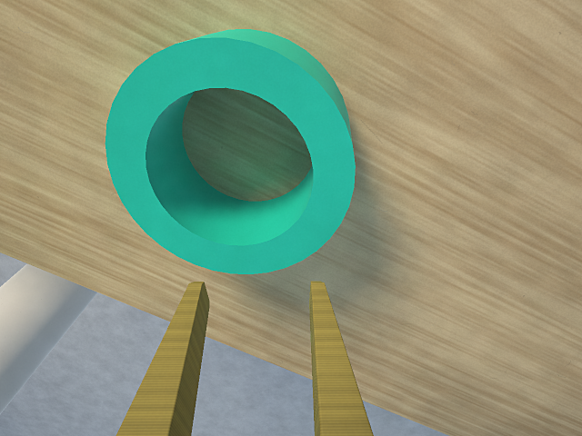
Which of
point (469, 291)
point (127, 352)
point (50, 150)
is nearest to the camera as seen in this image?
point (50, 150)

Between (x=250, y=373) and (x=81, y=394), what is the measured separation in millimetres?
839

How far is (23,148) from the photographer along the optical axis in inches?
8.93

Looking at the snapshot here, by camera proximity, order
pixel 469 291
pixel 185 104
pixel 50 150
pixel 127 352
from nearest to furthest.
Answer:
pixel 185 104 → pixel 50 150 → pixel 469 291 → pixel 127 352

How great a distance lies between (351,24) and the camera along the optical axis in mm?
177

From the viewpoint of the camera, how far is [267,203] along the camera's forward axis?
0.738 feet

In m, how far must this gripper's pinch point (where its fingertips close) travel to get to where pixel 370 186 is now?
0.117

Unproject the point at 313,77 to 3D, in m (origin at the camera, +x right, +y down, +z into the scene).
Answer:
(0.009, -0.054, 0.145)

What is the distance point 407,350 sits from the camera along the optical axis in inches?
11.05

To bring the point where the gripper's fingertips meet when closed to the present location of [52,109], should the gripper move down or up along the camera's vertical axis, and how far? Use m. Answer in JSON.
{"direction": "up", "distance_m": 0.085}

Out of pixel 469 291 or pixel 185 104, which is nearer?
pixel 185 104

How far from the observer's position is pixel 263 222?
0.205m

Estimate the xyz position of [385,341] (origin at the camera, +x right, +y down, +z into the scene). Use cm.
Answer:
(6.9, 9.2, 27.9)

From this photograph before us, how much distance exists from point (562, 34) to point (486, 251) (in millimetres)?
120

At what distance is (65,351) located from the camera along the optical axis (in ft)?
5.231

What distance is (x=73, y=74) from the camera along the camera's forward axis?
202 mm

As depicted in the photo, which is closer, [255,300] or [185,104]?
[185,104]

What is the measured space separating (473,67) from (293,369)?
0.245 metres

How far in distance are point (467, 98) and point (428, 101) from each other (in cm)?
1.9

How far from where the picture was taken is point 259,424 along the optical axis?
5.659 ft

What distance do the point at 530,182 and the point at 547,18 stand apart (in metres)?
0.081

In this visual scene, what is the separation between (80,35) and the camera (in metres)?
0.191

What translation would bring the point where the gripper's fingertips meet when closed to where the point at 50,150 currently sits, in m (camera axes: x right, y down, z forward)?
(-0.133, -0.065, 0.101)

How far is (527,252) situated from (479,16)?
0.456ft

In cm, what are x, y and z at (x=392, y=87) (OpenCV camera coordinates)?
(5.1, -6.6, 19.0)

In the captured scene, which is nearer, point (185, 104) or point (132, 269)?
point (185, 104)

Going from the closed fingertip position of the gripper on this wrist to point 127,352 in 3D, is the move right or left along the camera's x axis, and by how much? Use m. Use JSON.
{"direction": "left", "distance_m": 0.662}
